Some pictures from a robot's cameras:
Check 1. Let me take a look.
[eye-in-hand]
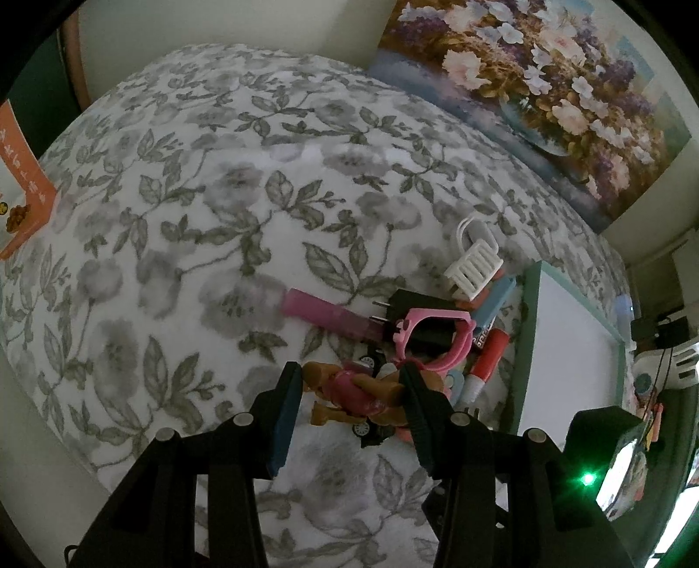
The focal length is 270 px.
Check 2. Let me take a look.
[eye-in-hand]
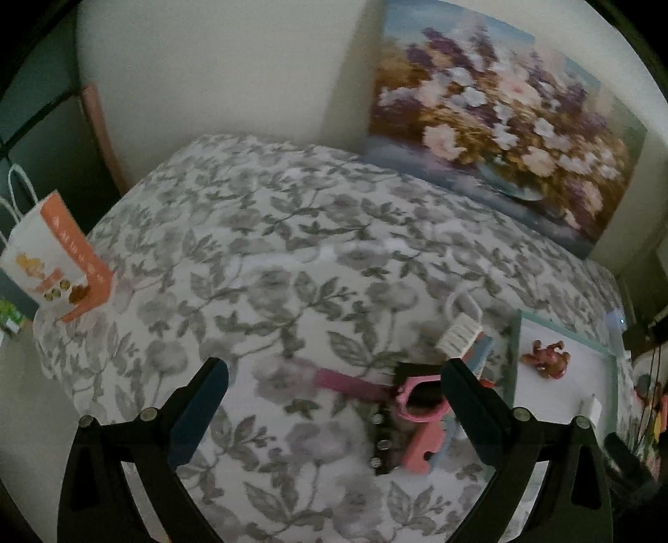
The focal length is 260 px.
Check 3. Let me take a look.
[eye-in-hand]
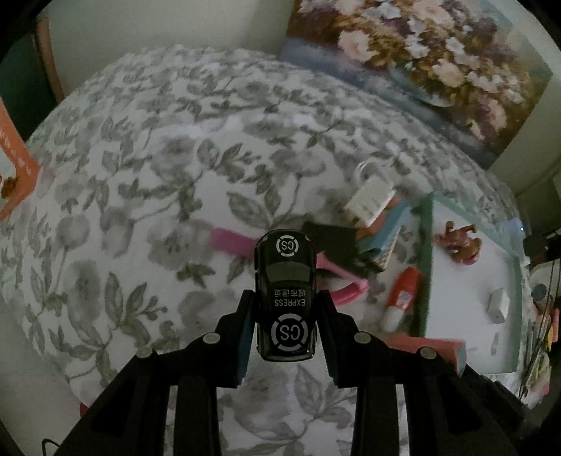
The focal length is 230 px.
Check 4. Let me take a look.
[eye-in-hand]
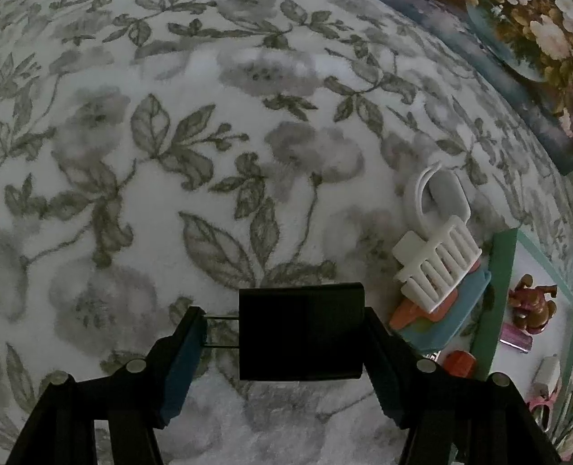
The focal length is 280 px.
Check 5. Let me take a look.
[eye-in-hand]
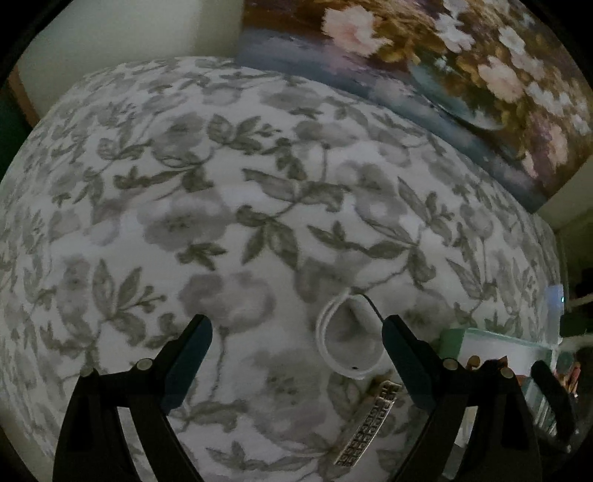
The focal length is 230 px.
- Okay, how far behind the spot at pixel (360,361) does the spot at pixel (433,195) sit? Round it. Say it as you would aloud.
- six centimetres
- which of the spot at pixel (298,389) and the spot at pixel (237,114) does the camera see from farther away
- the spot at pixel (237,114)
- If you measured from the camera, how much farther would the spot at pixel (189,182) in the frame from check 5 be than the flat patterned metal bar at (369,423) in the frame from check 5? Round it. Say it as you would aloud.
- five centimetres
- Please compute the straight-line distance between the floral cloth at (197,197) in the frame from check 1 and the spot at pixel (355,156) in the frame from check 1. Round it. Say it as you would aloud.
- seventeen centimetres
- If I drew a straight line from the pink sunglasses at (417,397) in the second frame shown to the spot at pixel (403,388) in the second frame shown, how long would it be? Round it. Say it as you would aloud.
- two centimetres
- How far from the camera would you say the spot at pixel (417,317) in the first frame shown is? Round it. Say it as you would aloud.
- eighteen centimetres
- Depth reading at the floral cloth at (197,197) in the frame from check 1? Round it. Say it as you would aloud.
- twenty-one centimetres
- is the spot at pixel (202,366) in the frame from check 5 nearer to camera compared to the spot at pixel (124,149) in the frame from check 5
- yes
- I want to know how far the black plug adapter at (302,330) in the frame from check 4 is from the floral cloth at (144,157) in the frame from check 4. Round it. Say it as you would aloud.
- thirteen centimetres
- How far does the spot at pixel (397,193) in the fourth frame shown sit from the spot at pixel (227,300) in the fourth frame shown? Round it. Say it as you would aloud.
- fourteen centimetres
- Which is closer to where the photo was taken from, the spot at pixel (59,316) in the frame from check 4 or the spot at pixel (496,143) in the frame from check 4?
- the spot at pixel (59,316) in the frame from check 4
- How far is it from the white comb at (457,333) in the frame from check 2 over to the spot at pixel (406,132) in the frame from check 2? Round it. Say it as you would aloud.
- thirty-nine centimetres
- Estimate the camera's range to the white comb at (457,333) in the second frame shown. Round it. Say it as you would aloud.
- twenty-five centimetres
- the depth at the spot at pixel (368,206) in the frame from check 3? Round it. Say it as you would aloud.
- twenty centimetres
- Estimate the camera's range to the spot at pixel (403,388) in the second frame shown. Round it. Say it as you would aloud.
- twenty-two centimetres
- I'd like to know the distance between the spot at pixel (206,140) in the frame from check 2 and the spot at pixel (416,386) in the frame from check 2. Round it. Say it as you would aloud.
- seventy-five centimetres
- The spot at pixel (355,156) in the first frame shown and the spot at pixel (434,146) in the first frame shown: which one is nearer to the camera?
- the spot at pixel (355,156) in the first frame shown
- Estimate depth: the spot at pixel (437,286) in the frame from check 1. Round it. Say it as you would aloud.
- twenty-four centimetres
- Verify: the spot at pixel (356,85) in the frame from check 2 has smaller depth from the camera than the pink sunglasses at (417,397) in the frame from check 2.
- no
